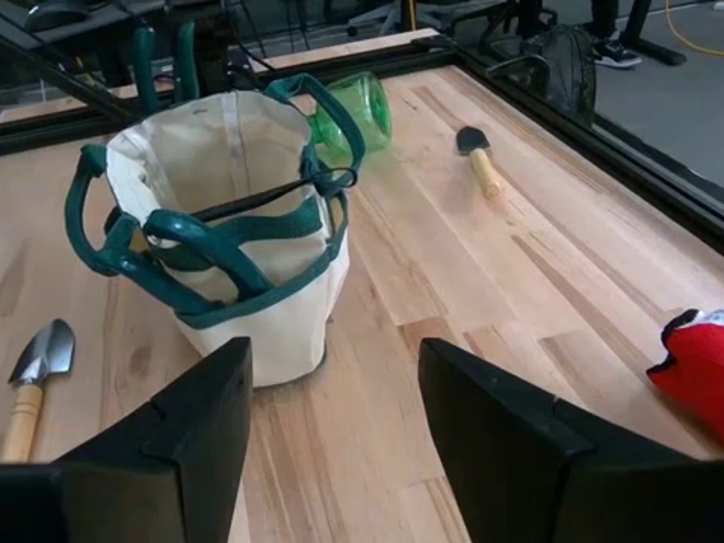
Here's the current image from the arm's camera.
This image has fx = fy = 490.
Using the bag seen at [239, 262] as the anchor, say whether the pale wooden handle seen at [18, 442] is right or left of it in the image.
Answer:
left
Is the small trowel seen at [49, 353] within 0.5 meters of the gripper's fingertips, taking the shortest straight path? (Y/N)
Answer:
Y
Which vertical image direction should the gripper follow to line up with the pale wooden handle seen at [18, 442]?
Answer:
down
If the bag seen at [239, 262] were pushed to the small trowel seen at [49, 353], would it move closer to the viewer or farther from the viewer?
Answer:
farther
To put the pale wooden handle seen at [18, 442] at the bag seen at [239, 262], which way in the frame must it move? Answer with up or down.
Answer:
up
